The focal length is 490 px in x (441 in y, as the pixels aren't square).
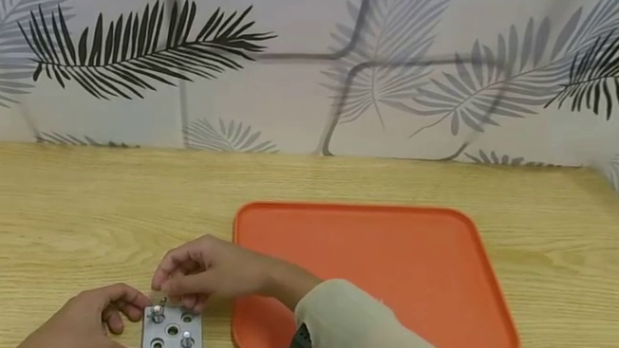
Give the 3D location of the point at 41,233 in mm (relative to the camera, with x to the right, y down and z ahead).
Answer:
(-324, 80, 554)

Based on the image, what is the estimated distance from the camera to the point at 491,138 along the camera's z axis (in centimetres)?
70.0

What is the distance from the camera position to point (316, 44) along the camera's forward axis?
0.543 meters

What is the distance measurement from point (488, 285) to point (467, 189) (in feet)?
0.568

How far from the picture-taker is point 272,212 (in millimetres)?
608

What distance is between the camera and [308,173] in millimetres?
692

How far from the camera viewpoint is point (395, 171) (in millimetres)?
711

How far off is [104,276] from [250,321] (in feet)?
0.580

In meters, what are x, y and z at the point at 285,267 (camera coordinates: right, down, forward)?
(-0.023, 0.096, 0.451)

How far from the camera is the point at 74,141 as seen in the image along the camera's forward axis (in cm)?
64.8

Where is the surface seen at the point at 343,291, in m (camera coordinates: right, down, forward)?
(0.028, 0.111, 0.421)

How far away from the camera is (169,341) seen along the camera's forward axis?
47.1 cm

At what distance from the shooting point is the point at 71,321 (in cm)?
41.2

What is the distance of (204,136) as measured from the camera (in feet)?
2.161
